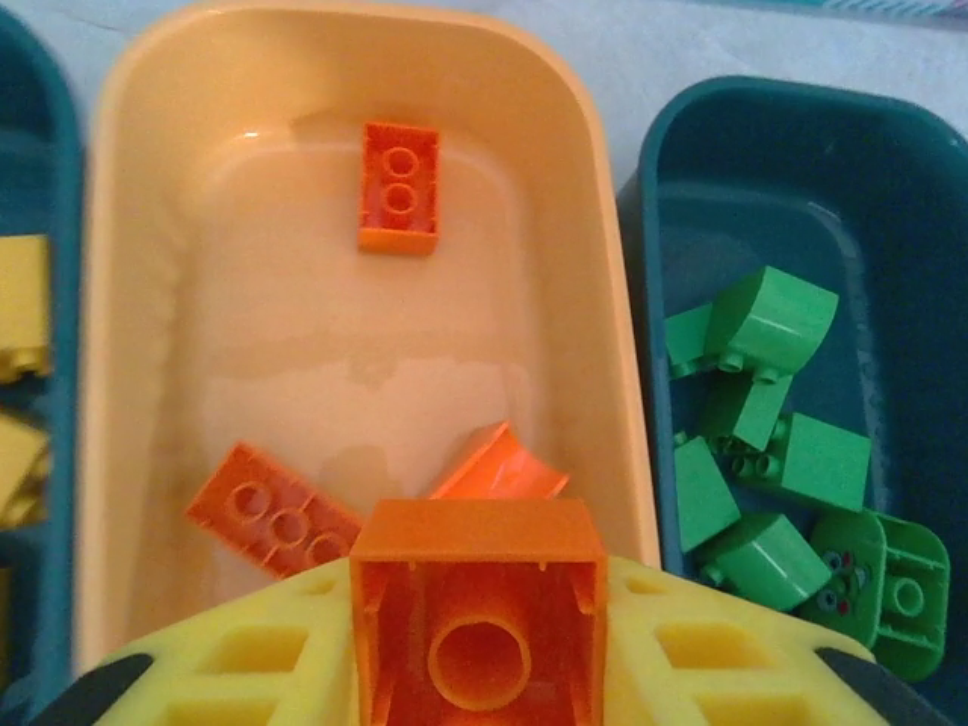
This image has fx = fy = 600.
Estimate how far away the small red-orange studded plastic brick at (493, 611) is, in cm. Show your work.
Actual size ≈ 3.1 cm
Edge pixels: (354, 611), (604, 611)
Apparent size = 604 - 354 = 250 px
Distance = focal length * actual size / apparent size = 600 * 3.1 / 250 = 7.4 cm
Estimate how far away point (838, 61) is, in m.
0.327
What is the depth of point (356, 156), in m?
0.251
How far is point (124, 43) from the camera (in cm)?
24.6
